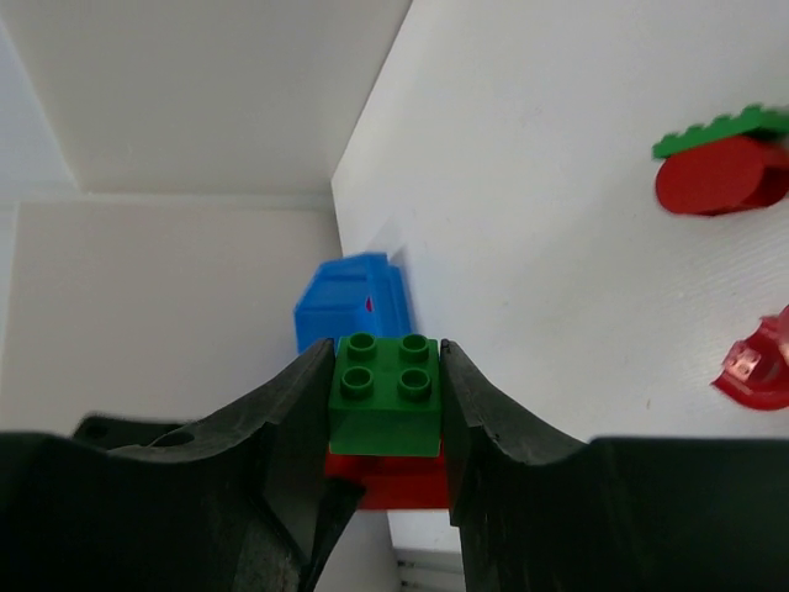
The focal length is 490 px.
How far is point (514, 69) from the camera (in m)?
0.469
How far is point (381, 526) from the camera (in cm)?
80.9
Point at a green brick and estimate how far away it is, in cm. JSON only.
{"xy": [385, 400], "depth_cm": 13.0}
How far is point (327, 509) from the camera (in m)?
0.158
